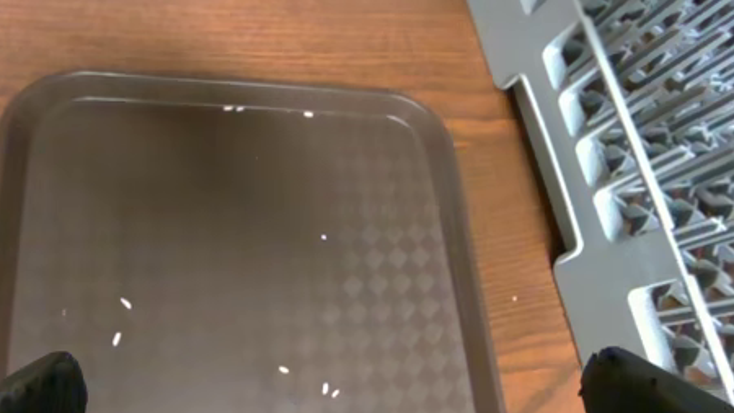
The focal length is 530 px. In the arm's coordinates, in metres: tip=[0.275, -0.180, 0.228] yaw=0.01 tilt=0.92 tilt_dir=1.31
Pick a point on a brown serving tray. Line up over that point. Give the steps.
Brown serving tray: pixel (229, 216)
Spot straight below the gripper: (194, 405)
Error right in the picture ≈ 0.008 m
Error up in the picture ≈ 0.114 m
Picture right, in the arm's axes = (cos(yaw), sin(yaw)) = (cos(0.01), sin(0.01)) = (1.000, 0.010)
Picture up, in the arm's axes = (-sin(yaw), cos(yaw)) = (-0.010, 1.000)
Move = error right × picture right + error up × picture up = 0.008 × (1.000, 0.010) + 0.114 × (-0.010, 1.000) = (0.007, 0.114) m
Goal = tip + move = (0.275, -0.180) + (0.007, 0.114) = (0.282, -0.066) m
Distance to move = √(0.007² + 0.114²) = 0.114 m
Lined up already (within 0.02 m)? 0.114 ≥ 0.02, so no
